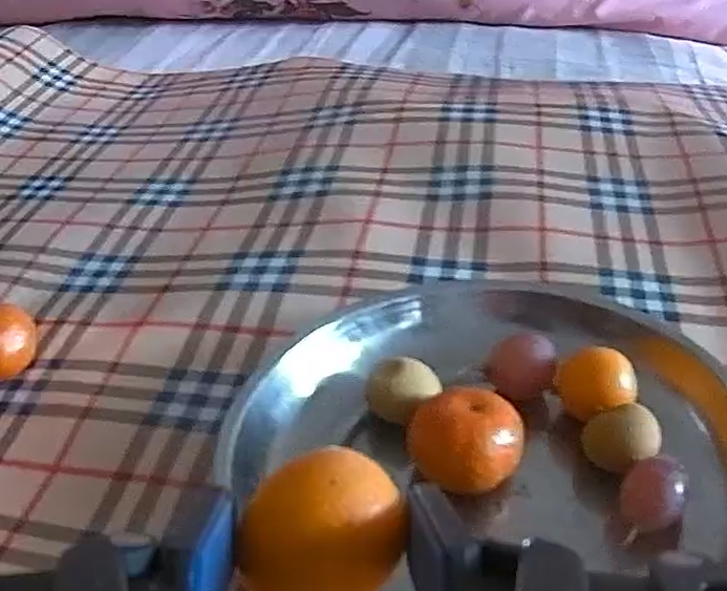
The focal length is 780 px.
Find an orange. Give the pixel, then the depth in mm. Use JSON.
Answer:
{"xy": [324, 531], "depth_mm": 127}

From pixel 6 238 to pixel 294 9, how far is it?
1.619 feet

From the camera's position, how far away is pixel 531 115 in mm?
551

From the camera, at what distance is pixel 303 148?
54.4 centimetres

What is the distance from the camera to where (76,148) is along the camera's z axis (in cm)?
59.9

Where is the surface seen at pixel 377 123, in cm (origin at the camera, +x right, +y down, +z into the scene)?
(1.0, -12.4, 55.9)

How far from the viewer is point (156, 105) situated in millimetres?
672

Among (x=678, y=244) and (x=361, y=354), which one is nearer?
(x=361, y=354)

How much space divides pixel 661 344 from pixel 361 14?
0.622 meters

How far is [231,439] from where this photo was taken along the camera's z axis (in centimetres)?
28.7

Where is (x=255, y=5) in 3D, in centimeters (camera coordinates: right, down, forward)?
(-12.0, -33.1, 84.6)

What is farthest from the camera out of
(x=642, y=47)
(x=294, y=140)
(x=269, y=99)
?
(x=642, y=47)

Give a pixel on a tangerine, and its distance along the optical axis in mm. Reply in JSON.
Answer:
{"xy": [464, 440], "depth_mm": 278}

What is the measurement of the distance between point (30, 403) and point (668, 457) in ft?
0.946

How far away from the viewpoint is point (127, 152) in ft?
1.930

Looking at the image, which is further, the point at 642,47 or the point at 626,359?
the point at 642,47

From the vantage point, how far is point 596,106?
0.560 m

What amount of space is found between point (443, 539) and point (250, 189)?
42.0cm

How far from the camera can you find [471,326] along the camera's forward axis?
0.358 meters
